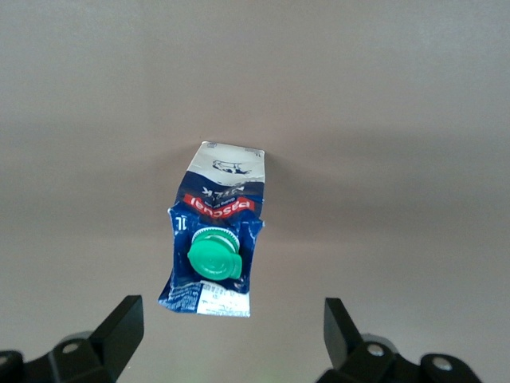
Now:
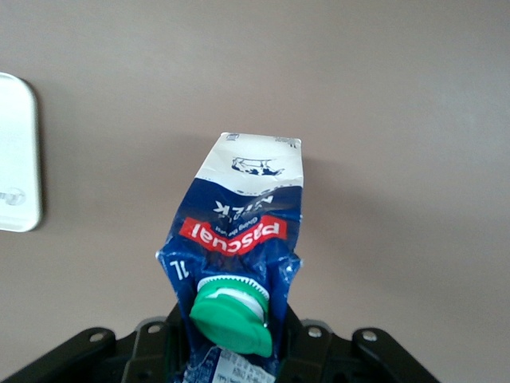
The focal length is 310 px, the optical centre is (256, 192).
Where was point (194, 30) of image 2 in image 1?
out of view
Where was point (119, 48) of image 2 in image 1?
out of view
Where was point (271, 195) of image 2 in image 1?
moved
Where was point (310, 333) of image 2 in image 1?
on the gripper
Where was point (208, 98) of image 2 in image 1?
[14, 28]
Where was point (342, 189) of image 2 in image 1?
[209, 116]
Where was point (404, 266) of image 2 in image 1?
[304, 195]
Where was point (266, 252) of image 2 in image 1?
moved
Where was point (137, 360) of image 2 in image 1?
on the gripper
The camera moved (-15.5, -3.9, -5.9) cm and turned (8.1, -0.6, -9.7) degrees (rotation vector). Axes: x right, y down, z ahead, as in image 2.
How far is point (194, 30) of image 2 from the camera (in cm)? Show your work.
Match in image 1: out of view, so can't triangulate
Depth by eye: about 38.0 cm
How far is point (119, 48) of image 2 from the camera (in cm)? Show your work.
Match in image 1: out of view, so can't triangulate
Depth by eye: about 39.0 cm
